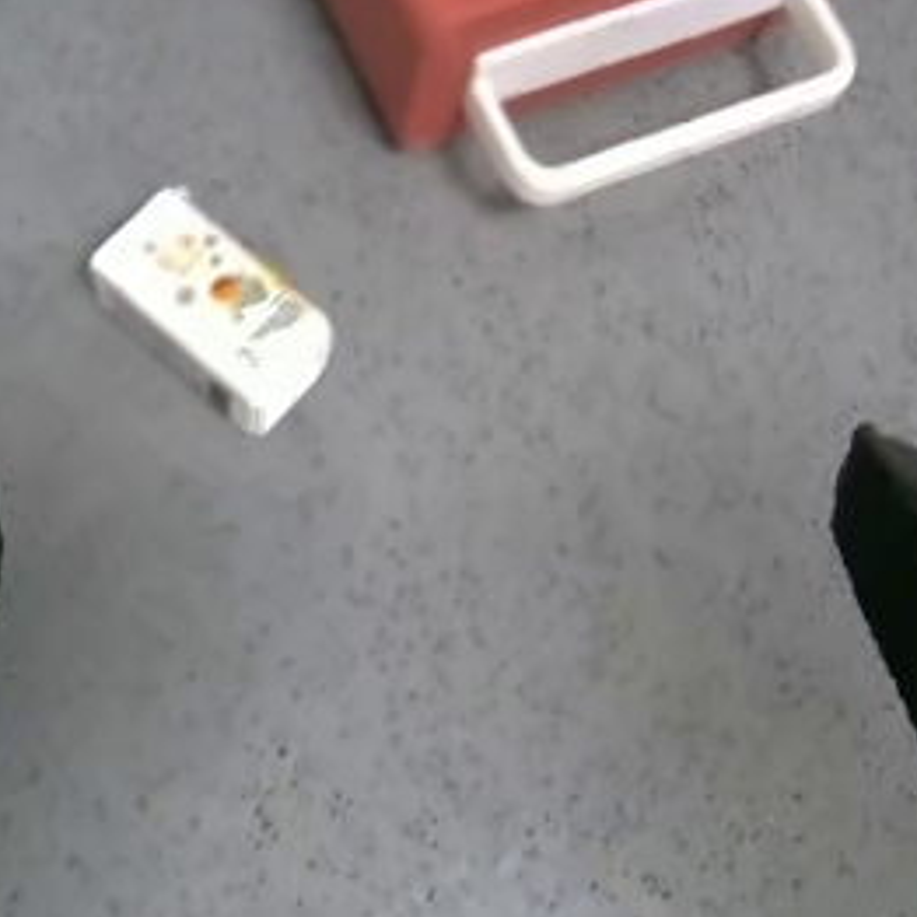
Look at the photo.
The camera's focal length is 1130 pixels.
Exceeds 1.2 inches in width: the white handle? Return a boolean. true
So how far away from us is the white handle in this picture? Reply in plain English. 16.5 inches, roughly.
